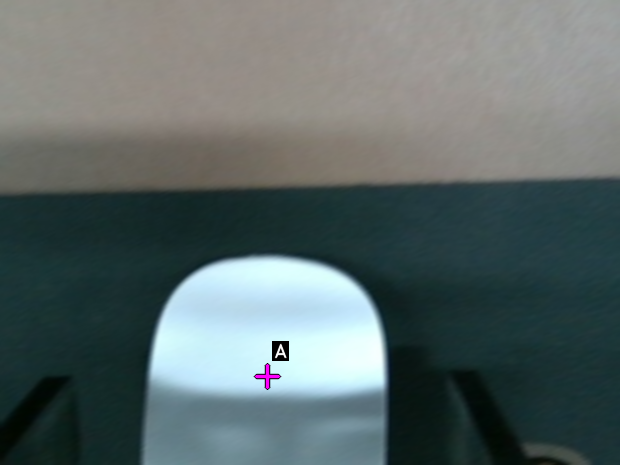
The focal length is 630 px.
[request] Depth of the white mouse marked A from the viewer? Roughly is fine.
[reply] roughly 15 centimetres
